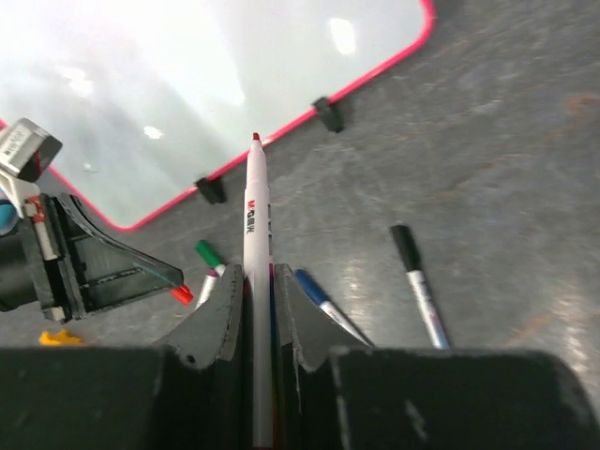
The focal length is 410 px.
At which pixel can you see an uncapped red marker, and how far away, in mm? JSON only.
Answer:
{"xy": [255, 202], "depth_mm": 153}

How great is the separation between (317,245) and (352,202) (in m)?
0.05

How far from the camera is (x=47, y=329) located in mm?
584

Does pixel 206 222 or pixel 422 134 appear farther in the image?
pixel 206 222

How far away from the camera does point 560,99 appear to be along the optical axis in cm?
31.5

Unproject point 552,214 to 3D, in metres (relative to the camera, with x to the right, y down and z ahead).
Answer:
(0.184, -0.008, 0.312)

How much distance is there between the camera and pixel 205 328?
8.5 cm

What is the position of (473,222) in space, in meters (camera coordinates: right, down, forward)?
(0.138, -0.002, 0.335)

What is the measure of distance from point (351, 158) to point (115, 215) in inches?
11.54

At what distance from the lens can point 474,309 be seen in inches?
12.95

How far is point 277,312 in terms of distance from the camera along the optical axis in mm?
98

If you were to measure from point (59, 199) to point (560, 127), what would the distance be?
14.96 inches

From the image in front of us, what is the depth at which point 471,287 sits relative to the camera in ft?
1.09

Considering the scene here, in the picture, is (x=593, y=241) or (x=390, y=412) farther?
(x=593, y=241)

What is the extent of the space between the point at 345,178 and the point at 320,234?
58 millimetres

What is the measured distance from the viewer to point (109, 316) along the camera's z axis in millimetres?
523

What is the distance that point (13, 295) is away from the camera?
0.28 meters

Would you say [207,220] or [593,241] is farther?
[207,220]
